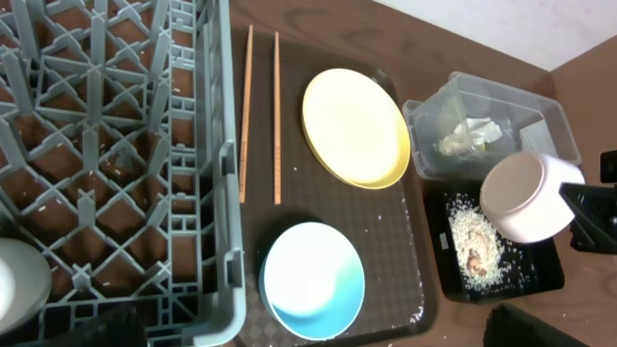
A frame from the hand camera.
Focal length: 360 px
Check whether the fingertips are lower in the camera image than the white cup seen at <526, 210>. Yes.
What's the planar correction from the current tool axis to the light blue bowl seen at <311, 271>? Shift 0.001 metres right and 0.192 metres down.
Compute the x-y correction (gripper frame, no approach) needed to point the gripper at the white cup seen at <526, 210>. To center the white cup seen at <526, 210> on the tool axis, the gripper moves 0.245 metres right and 0.122 metres down.
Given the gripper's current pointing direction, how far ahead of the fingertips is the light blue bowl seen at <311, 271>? Roughly 0.268 metres ahead of the tips.
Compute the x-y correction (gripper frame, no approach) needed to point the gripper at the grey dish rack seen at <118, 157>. It's 0.186 metres left and 0.049 metres down in the gripper's frame.
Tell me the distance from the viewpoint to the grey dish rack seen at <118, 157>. Its depth is about 0.350 metres.
